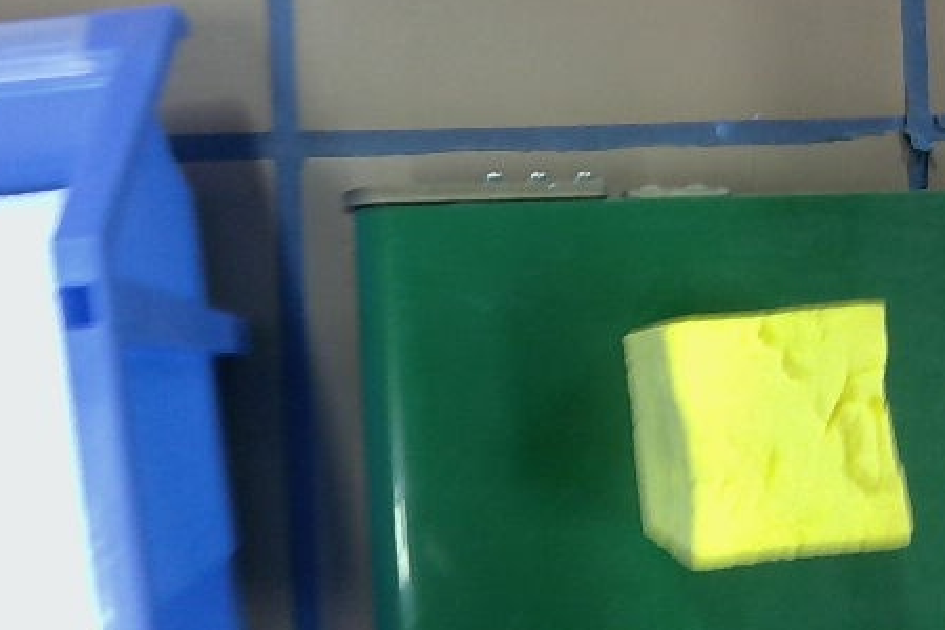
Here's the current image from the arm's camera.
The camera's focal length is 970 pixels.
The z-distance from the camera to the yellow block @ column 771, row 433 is 25.5 cm.
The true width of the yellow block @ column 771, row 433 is 7.3 cm.
